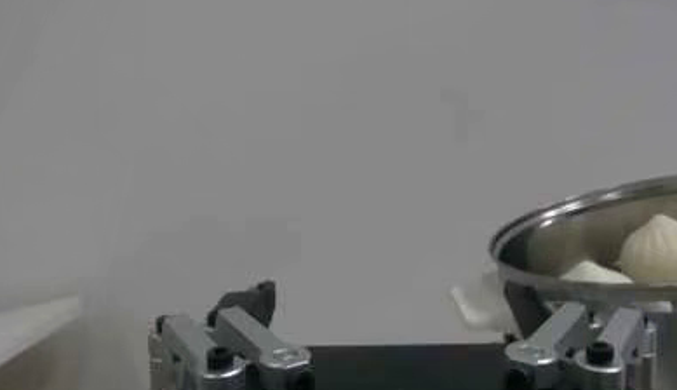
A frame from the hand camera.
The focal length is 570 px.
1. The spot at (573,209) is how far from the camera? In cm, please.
53.2
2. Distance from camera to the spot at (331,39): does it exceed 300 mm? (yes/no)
yes
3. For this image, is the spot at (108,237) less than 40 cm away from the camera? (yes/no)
no
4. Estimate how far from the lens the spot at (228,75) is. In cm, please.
68.9
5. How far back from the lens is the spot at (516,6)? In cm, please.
66.7
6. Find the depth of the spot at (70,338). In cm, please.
73.9
